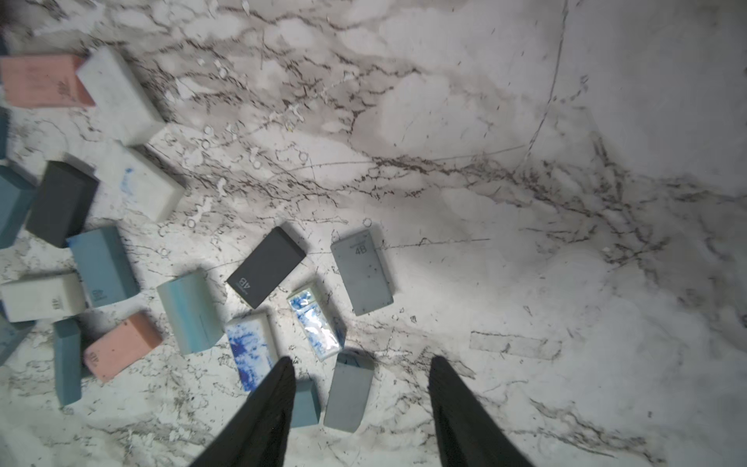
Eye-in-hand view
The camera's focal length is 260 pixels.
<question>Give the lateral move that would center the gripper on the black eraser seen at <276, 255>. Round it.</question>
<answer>2in left, approximately.</answer>
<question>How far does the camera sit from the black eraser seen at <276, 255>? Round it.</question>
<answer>The black eraser seen at <276, 255> sits about 6in away.</answer>
